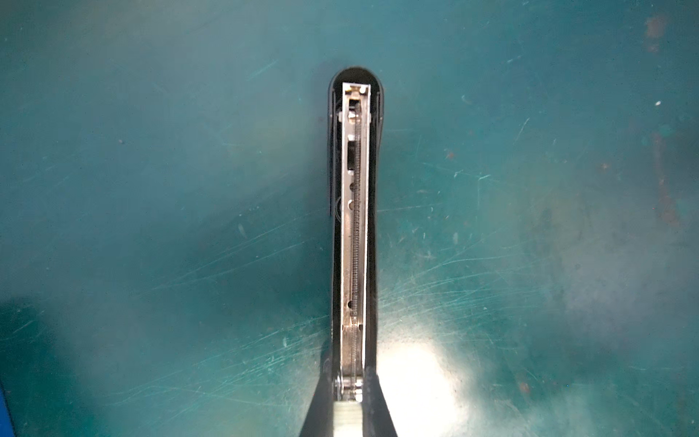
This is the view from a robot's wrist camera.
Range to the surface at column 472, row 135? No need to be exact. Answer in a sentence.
The depth at the surface at column 472, row 135 is 15 cm.
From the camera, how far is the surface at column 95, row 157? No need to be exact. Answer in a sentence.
In camera coordinates, the surface at column 95, row 157 has a depth of 14 cm.
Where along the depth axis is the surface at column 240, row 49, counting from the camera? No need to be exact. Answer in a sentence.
The z-distance from the camera to the surface at column 240, row 49 is 14 cm.
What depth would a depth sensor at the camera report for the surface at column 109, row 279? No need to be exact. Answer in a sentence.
Relative to the camera, the surface at column 109, row 279 sits at a depth of 14 cm.
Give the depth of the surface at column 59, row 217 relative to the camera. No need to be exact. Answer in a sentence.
The camera sees the surface at column 59, row 217 at a depth of 14 cm.
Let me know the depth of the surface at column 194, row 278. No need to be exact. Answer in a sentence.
From the viewpoint of this photo, the surface at column 194, row 278 is 14 cm away.
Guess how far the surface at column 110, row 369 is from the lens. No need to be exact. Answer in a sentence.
In this image, the depth of the surface at column 110, row 369 is roughly 14 cm.
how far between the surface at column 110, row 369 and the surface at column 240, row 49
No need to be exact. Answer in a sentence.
A straight line from the surface at column 110, row 369 to the surface at column 240, row 49 would be 19 cm long.
